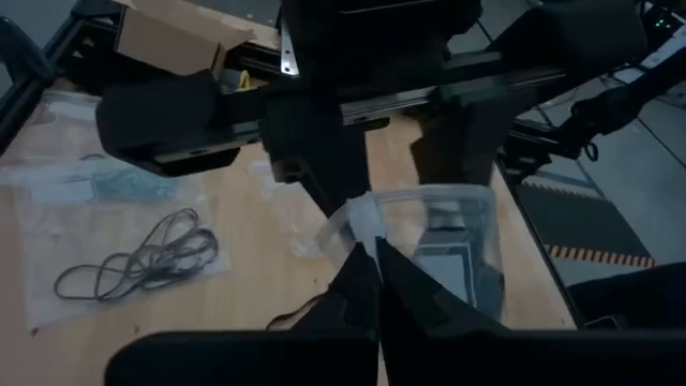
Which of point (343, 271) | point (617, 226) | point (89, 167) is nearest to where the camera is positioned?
point (343, 271)

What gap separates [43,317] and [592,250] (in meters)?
2.244

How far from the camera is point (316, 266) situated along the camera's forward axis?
404mm

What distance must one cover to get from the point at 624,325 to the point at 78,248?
64.4cm

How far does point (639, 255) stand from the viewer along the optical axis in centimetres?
200.3

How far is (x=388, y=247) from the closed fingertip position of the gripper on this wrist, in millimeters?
10

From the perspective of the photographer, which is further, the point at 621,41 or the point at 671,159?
the point at 671,159

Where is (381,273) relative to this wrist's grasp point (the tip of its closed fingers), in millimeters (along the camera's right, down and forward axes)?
(-1, 0, -24)

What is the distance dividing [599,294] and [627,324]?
0.373 meters

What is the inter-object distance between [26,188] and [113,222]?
0.085m

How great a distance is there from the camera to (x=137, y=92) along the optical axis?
104 mm

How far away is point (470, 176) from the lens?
137mm

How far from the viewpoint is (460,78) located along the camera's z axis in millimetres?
136

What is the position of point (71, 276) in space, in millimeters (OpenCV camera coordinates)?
(-244, 71, 305)

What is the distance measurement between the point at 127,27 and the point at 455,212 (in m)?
0.424

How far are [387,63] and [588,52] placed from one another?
0.076m

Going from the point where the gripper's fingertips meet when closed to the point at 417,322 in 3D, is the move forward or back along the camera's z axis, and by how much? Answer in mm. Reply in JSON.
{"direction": "back", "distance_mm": 46}

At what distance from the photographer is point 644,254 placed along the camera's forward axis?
2.028 m

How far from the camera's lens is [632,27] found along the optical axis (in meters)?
0.132

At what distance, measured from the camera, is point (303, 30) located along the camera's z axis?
12.6cm

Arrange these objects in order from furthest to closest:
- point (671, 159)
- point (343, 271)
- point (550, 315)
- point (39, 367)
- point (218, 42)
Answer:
point (671, 159), point (550, 315), point (218, 42), point (39, 367), point (343, 271)

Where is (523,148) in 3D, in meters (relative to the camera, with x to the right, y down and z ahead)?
(0.401, -0.107, 0.777)

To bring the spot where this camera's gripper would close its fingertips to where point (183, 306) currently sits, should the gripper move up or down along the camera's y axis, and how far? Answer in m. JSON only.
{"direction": "down", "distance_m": 0.085}

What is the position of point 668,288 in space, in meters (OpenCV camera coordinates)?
(0.627, 0.181, 0.667)

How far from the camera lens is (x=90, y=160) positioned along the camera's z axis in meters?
0.366

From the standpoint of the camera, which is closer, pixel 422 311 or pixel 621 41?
pixel 422 311

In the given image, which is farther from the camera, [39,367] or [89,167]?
[89,167]
